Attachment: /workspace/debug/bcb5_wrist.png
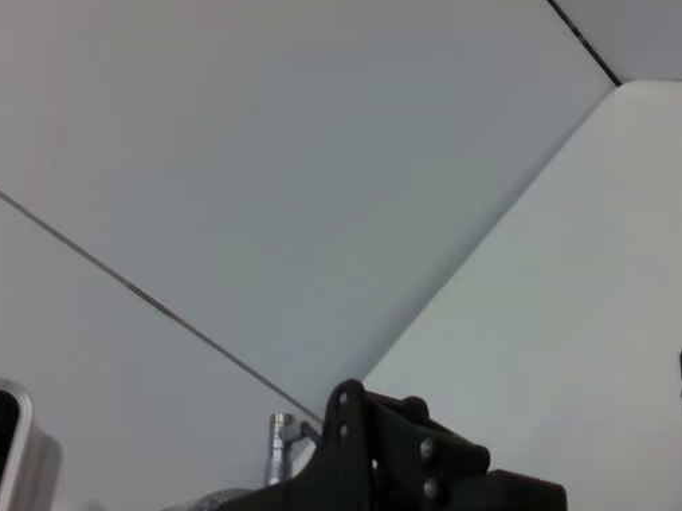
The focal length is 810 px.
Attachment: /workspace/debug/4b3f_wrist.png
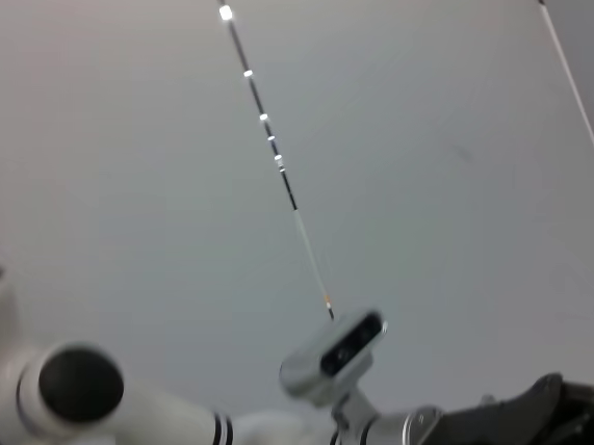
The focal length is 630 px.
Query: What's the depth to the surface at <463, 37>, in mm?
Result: 804
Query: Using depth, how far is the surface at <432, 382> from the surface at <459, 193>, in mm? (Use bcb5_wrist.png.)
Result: 172
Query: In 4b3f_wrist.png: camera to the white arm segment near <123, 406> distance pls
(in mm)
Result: 426
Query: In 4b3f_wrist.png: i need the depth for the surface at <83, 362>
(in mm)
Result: 412
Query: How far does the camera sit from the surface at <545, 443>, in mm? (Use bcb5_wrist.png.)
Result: 479
